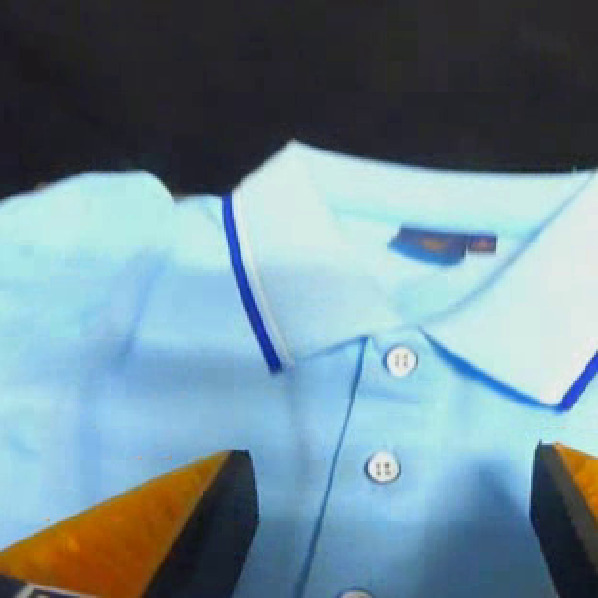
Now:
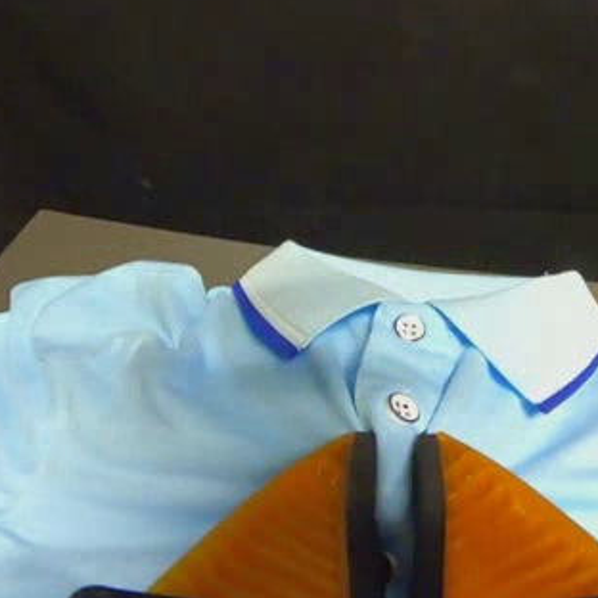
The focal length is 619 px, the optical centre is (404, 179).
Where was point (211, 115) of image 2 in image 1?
[201, 89]
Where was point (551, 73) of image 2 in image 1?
[565, 31]
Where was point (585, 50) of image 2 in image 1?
out of view
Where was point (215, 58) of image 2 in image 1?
[206, 25]
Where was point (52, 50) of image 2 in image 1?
[24, 25]
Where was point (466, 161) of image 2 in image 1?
[477, 128]
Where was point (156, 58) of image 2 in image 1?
[139, 28]
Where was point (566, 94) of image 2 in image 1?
[581, 53]
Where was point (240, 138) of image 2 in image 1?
[233, 113]
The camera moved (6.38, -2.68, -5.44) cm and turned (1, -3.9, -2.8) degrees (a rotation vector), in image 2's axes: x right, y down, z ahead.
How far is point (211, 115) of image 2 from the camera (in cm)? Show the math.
Match in image 1: (201, 89)
Lens distortion: too large to triangulate
Depth by eye ≈ 78.2 cm
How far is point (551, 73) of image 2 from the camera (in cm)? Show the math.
Match in image 1: (565, 31)
Lens distortion: too large to triangulate
Depth by eye ≈ 71.9 cm
